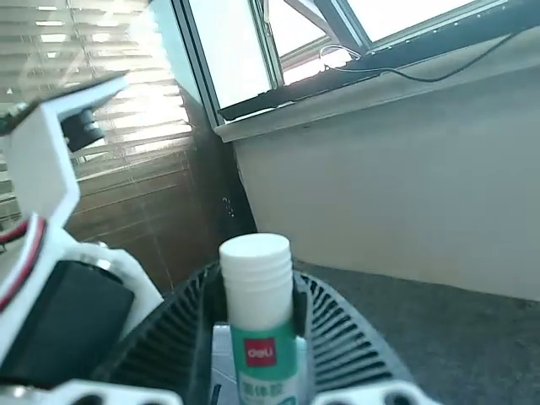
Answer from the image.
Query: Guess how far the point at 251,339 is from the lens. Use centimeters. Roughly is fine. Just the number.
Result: 11
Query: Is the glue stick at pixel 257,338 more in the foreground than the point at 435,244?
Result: Yep
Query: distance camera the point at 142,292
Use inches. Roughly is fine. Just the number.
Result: 5
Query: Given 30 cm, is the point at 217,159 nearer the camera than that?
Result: Nope
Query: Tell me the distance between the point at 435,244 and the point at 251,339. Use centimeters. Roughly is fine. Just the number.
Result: 41
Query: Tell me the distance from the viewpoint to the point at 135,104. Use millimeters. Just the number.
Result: 569
